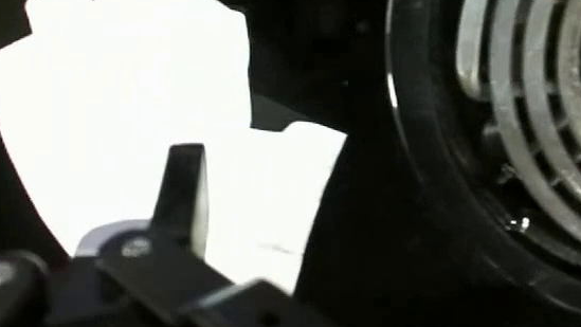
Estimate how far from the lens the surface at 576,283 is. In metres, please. Close to 0.309 m.
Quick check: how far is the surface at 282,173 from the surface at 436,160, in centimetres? It comes to 5.9 cm.
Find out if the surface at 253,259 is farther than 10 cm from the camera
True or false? true
